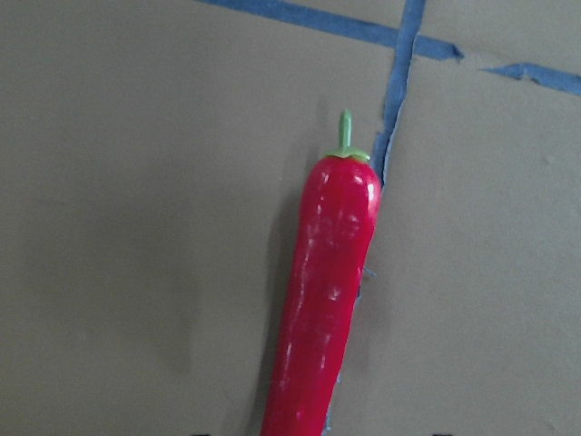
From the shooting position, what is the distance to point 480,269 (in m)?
0.205

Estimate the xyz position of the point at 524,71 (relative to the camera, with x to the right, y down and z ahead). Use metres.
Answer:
(0.117, -0.075, 0.211)

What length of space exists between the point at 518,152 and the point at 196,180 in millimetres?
158

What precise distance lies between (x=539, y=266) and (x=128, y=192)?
202mm

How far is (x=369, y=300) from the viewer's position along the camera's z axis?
202 mm

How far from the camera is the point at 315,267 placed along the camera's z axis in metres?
0.174

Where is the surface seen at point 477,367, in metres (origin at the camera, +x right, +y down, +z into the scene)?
(0.090, 0.071, 0.203)

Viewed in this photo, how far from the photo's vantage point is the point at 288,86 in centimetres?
20.4

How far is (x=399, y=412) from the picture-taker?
20.0cm

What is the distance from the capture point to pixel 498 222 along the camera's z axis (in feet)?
0.679

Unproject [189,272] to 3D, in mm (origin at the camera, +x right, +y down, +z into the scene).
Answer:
(-48, 24, 198)

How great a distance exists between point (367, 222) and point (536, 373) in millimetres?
119

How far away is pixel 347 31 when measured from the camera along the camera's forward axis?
0.679ft

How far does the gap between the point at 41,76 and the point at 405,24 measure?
0.580ft

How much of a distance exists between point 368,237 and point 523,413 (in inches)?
4.77

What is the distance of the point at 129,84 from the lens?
20.0cm

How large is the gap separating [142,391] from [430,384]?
0.135 m

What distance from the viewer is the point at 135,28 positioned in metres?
0.201
